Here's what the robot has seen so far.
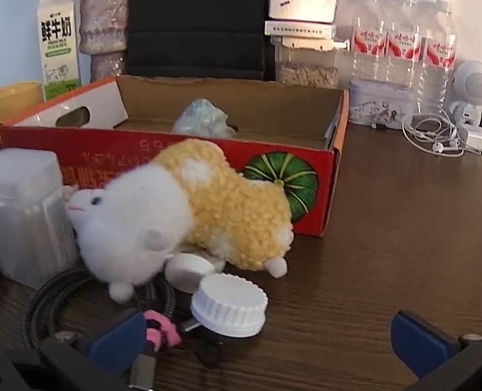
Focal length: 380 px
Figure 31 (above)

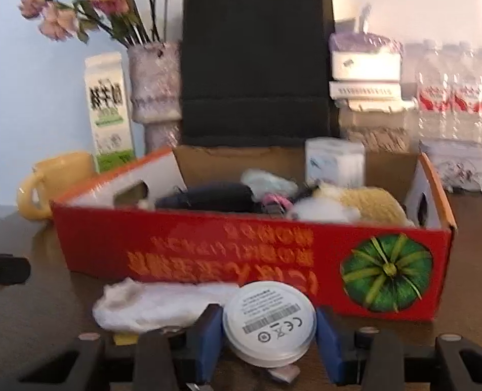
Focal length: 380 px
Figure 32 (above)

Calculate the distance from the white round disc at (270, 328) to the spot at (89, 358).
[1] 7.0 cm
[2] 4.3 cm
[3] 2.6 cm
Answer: [1]
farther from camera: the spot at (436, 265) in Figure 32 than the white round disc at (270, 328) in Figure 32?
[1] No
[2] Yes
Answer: [2]
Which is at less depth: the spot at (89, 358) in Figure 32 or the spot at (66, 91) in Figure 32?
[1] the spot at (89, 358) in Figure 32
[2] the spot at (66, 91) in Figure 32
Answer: [1]
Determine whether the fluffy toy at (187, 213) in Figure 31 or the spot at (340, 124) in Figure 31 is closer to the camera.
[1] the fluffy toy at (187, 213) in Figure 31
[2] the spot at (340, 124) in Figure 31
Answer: [1]
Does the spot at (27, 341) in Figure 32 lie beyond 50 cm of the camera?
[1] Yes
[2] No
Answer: [2]
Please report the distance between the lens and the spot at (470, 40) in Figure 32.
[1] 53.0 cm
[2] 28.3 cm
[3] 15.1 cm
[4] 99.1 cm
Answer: [1]
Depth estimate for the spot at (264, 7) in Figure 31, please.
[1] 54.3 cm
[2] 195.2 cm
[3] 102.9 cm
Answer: [1]
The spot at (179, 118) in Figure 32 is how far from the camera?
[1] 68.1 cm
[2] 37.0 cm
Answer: [1]
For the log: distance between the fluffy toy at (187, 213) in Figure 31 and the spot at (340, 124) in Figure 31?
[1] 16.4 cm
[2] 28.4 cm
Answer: [1]
